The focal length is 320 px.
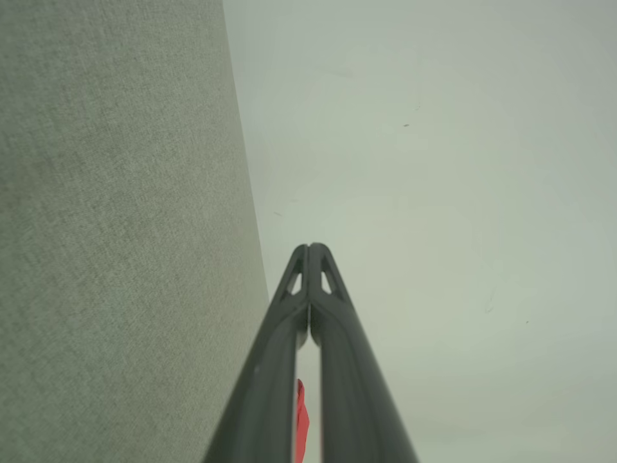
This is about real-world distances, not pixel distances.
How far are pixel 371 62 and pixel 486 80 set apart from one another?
126 millimetres

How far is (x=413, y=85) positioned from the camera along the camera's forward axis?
0.36 meters

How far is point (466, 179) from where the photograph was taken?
364 millimetres

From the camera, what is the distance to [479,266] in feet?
1.32

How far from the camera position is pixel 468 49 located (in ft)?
1.08

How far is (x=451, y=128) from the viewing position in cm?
35.2

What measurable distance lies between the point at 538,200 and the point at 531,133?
0.254 ft

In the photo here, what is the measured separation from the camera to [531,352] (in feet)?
1.44

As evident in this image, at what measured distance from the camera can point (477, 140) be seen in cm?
35.1

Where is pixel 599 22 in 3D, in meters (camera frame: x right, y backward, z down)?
(0.301, -0.312, -0.217)

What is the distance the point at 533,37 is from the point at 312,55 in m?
0.23

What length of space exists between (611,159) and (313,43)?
0.36 metres

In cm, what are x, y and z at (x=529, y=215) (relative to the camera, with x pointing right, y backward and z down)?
(26.3, -36.9, -2.0)

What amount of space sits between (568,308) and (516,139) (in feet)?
0.82

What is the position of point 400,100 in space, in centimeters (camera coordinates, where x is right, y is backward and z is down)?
(10.6, -36.5, -15.1)

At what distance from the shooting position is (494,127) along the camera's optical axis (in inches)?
13.66

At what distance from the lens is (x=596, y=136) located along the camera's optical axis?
0.33 meters

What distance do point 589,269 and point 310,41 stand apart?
0.45 metres
